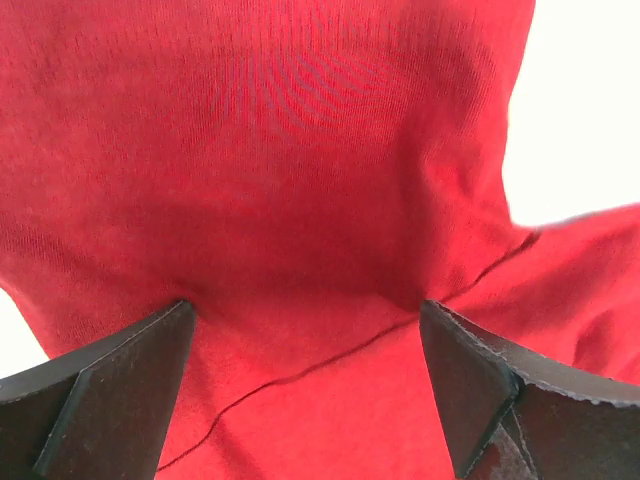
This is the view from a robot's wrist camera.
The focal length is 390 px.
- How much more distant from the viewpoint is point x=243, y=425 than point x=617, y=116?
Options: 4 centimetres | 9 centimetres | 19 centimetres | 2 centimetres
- 4 centimetres
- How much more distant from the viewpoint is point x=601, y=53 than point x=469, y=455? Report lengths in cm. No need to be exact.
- 2 centimetres
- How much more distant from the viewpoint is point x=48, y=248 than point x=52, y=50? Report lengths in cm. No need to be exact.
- 2 centimetres
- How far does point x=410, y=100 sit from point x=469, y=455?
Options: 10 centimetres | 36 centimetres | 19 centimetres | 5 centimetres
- 10 centimetres
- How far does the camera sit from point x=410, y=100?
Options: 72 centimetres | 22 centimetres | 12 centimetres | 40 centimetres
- 12 centimetres
